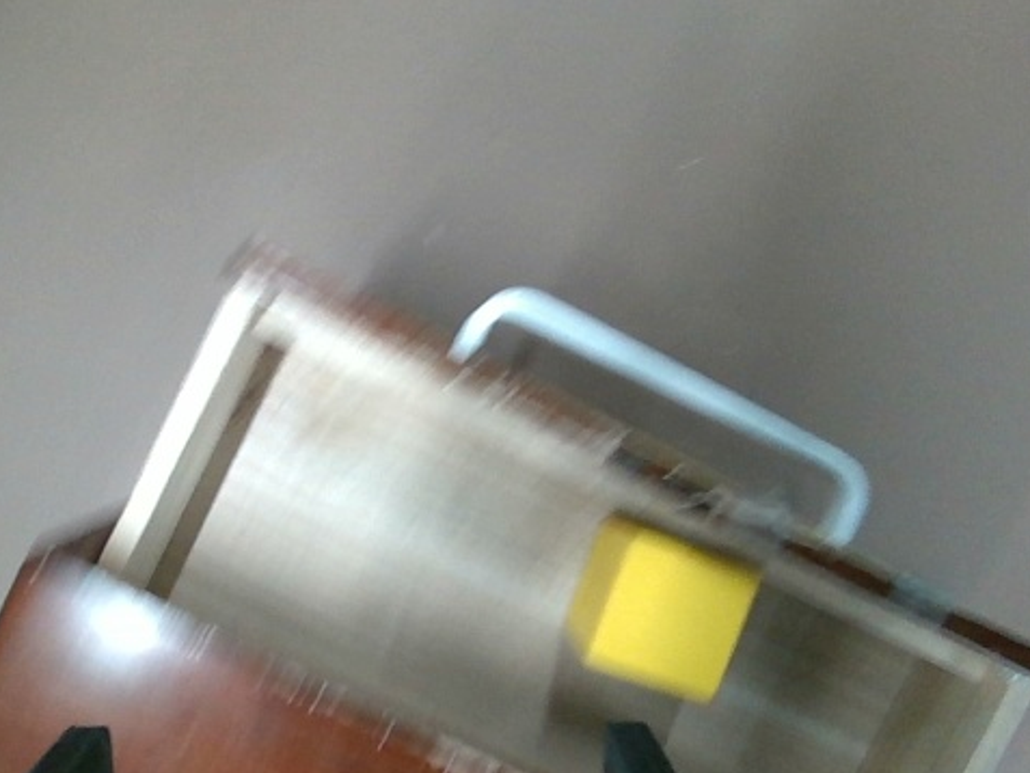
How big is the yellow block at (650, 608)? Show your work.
Physical size ≈ 5.9 cm
Edges: (582, 583), (735, 640)
Size in pixels = √((735 - 582)² + (640 - 583)²) = 163 px
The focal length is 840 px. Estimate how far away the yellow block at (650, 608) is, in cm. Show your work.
Depth = focal length · physical size / size in pixels = 840 · 5.9 / 163 = 30.4 cm
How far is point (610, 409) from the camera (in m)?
0.46
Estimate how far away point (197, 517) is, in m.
0.33
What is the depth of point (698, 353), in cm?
45.5
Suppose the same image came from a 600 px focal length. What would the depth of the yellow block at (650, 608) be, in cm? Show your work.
Depth = focal length · physical size / size in pixels = 600 · 5.9 / 163 = 21.7 cm
